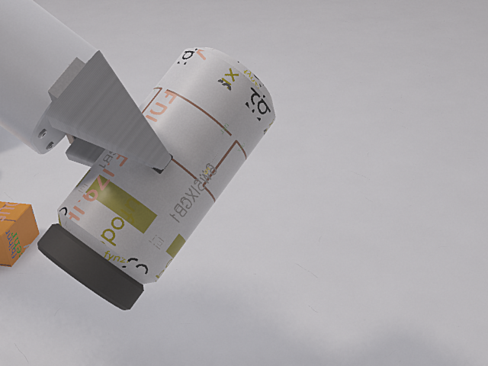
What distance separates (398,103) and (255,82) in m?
0.543

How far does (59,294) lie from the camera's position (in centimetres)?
52.1

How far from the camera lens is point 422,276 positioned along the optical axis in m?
0.517

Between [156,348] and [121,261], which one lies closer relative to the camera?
[121,261]

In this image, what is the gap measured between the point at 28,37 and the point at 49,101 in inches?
1.18

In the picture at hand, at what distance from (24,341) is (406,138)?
0.471m

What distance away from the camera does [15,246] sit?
1.835ft

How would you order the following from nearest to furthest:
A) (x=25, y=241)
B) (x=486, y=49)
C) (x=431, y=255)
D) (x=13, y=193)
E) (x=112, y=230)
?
(x=112, y=230), (x=431, y=255), (x=25, y=241), (x=13, y=193), (x=486, y=49)

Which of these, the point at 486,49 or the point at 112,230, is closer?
the point at 112,230

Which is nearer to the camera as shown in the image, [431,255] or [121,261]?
[121,261]

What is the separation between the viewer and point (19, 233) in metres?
0.564

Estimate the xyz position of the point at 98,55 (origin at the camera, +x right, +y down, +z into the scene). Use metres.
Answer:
(-0.059, -0.052, 0.252)

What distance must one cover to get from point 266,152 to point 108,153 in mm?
426

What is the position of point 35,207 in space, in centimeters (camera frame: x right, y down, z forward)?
(-21.7, 2.5, 63.9)

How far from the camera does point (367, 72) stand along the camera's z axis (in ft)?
2.955

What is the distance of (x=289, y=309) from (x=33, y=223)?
262 millimetres

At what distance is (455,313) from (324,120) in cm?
35.3

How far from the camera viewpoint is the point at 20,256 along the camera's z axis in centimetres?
56.8

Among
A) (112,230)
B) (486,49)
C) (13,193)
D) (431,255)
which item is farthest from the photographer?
(486,49)

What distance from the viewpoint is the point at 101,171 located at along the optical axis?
0.951ft

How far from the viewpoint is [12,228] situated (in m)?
0.552

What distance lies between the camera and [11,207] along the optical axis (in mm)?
576

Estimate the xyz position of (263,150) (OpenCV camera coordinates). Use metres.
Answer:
(0.023, -0.038, 0.716)
